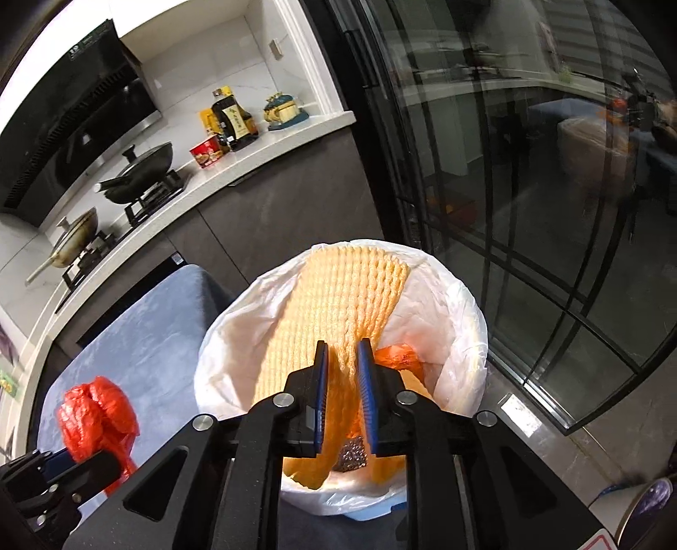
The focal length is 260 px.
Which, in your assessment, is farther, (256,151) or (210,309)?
(256,151)

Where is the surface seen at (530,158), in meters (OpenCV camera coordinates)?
(0.332, -0.221, 0.329)

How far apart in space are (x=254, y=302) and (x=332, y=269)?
167mm

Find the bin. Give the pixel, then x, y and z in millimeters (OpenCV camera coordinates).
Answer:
(466, 305), at (103, 17, 198)

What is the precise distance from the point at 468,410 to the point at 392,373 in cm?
9.7

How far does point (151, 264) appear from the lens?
24.56 inches

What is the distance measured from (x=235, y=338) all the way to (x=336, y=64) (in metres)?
0.79

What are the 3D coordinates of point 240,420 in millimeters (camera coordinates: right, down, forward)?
(-32, 44, 72)

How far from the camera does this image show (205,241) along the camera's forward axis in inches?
26.72

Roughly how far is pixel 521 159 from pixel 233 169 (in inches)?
26.10

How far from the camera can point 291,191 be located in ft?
2.38

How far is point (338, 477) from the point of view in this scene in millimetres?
138

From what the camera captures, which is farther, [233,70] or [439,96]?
[233,70]

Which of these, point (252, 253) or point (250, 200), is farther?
point (252, 253)

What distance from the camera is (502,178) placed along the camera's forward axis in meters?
0.42

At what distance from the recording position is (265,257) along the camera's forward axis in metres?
0.80

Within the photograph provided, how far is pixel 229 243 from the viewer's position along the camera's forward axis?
28.30 inches

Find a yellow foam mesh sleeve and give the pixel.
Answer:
[339, 296]

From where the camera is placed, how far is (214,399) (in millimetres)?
187
